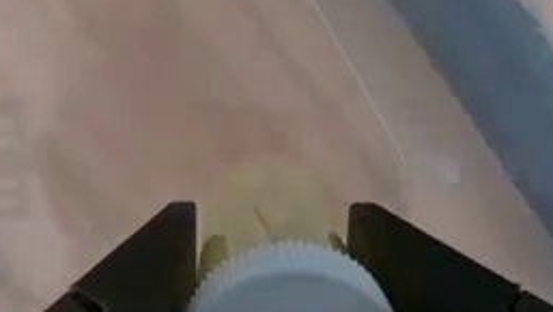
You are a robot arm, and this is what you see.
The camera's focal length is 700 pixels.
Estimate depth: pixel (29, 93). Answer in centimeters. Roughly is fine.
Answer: Pixel (29, 93) sits about 17 cm away.
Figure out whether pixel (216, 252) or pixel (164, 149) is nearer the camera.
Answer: Pixel (216, 252) is nearer the lens.
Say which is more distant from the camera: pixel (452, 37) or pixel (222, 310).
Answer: Pixel (452, 37).
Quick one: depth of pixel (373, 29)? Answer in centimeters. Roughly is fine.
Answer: I'd say 19 cm.
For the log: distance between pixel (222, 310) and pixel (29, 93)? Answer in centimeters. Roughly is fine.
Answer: My estimate is 12 cm.
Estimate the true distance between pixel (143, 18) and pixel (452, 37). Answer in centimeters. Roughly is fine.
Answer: About 8 cm apart.
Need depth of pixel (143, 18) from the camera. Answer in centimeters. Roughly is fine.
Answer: Depth: 17 cm.
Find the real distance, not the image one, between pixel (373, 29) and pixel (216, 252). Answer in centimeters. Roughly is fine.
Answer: It's about 11 cm.
